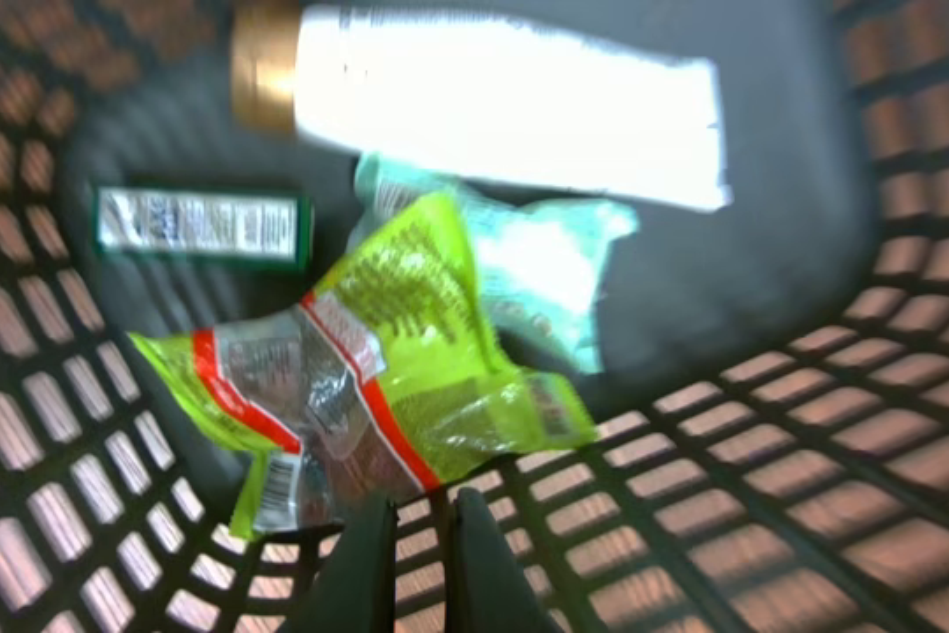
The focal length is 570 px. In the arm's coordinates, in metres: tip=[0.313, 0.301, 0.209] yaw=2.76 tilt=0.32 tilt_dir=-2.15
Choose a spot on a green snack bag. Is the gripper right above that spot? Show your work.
Green snack bag: at (366, 387)
Spot straight below the gripper: (387, 348)
Gap right in the picture ≈ -0.009 m
Gap up in the picture ≈ -0.016 m
Picture right, in the arm's axes = (cos(yaw), sin(yaw)) = (cos(2.76), sin(2.76)) = (-0.928, 0.372)
Picture up, in the arm's axes = (-sin(yaw), cos(yaw)) = (-0.372, -0.928)
Move = gap right × picture right + gap up × picture up = -0.009 × (-0.928, 0.372) + (-0.016) × (-0.372, -0.928) = (0.014, 0.012) m
Goal = tip + move = (0.313, 0.301) + (0.014, 0.012) = (0.327, 0.313) m
Length of the move = √(0.014² + 0.012²) = 0.018 m
Lined up (within 0.02 m)? 0.018 < 0.02, so yes
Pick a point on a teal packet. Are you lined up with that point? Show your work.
Teal packet: at (542, 243)
Spot straight below the gripper: (387, 348)
Gap right in the picture ≈ 0.065 m
Gap up in the picture ≈ 0.044 m
Picture right, in the arm's axes = (cos(yaw), sin(yaw)) = (cos(2.76), sin(2.76)) = (-0.928, 0.372)
Picture up, in the arm's axes = (-sin(yaw), cos(yaw)) = (-0.372, -0.928)
Move = gap right × picture right + gap up × picture up = 0.065 × (-0.928, 0.372) + 0.044 × (-0.372, -0.928) = (-0.077, -0.017) m
Goal = tip + move = (0.313, 0.301) + (-0.077, -0.017) = (0.236, 0.284) m
Length of the move = √((-0.077)² + (-0.017)²) = 0.079 m
Lined up (within 0.02 m)? 0.079 ≥ 0.02, so no
